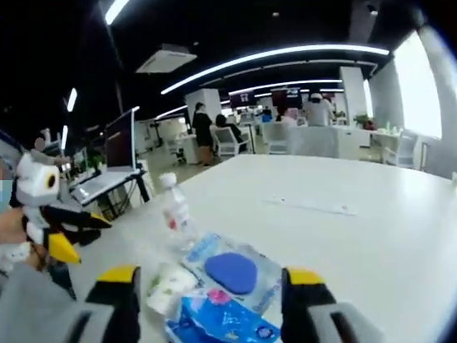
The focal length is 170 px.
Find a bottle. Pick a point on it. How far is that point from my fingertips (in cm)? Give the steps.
Where the fingertips would meet: pixel (222, 264), depth ≈ 12.8 cm
Bottle: pixel (176, 211), depth ≈ 34.1 cm
Forward = object depth - fingertip depth = 34.1 - 12.8 = 21.3 cm
Right of the fingertips ≈ -7.5 cm
Down from the fingertips ≈ -2.0 cm
Total distance = sqrt(forward^2 + right^2 + down^2) = sqrt(21.3^2 + (-7.5)^2 + (-2.0)^2) = 22.7 cm
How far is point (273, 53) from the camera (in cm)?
273.4
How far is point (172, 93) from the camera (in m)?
5.289
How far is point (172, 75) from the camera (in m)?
3.865
